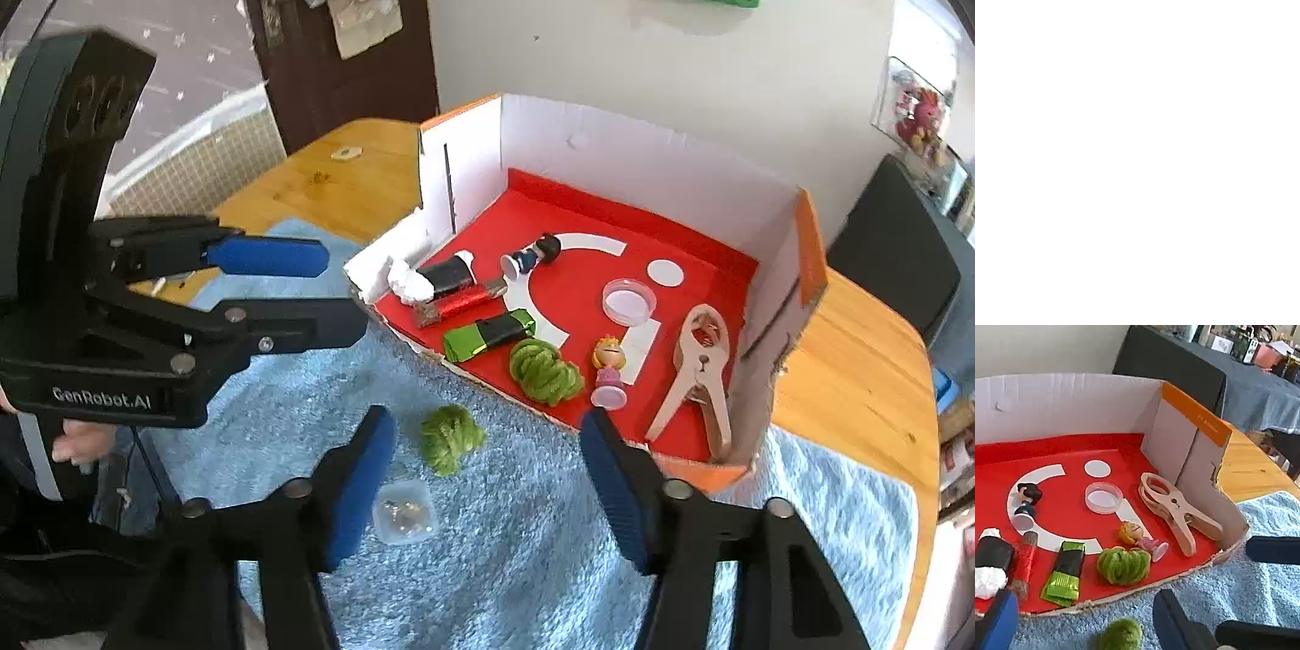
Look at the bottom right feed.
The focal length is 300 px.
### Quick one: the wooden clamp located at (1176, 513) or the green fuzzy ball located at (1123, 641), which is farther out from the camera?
wooden clamp

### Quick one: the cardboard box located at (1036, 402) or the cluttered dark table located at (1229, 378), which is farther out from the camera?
cluttered dark table

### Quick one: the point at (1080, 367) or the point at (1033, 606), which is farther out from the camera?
point at (1080, 367)

